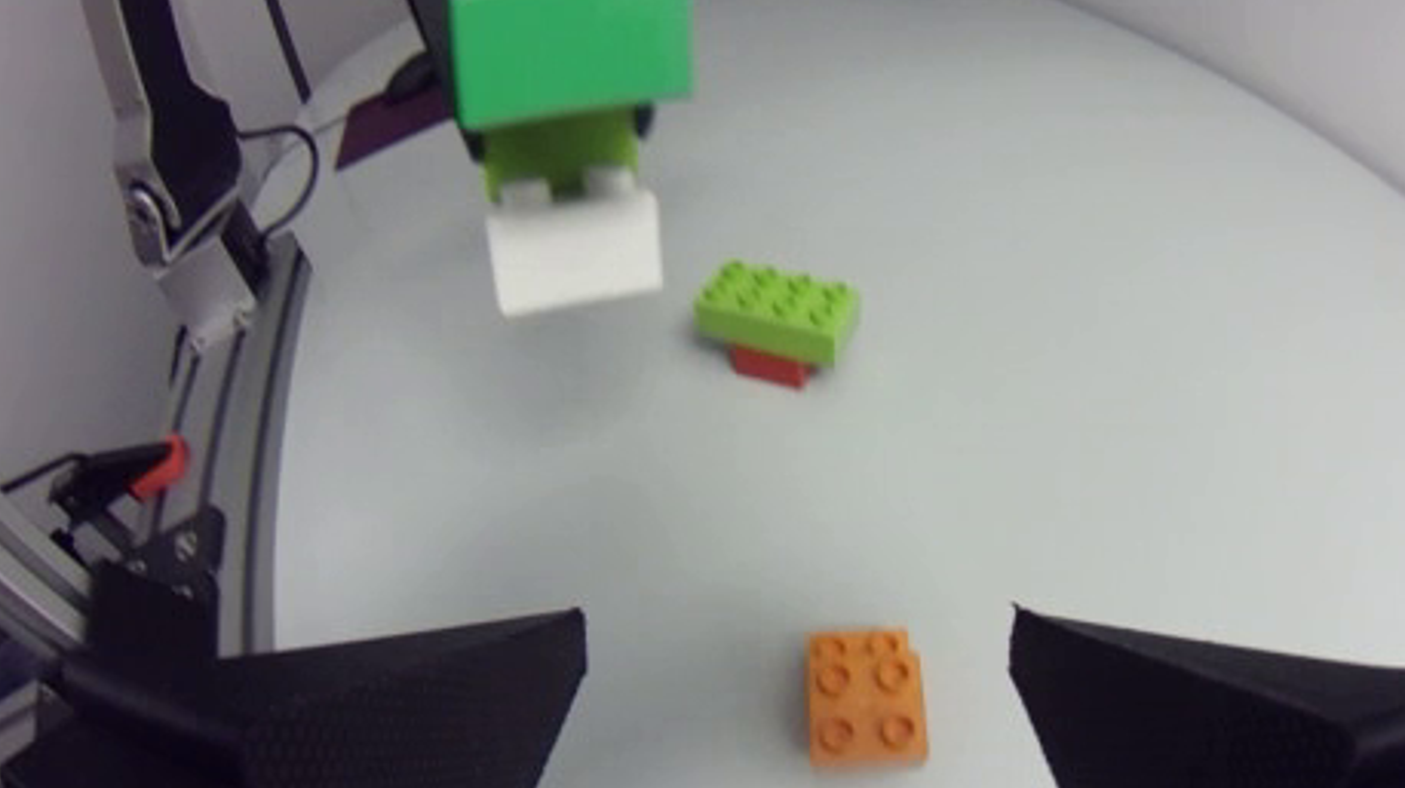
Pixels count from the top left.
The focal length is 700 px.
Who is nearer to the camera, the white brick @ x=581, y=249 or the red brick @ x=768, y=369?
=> the white brick
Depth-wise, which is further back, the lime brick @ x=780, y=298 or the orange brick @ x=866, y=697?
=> the lime brick
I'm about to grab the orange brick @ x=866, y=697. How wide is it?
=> roughly 3.1 centimeters
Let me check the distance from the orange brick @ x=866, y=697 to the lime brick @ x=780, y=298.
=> roughly 16.6 centimeters
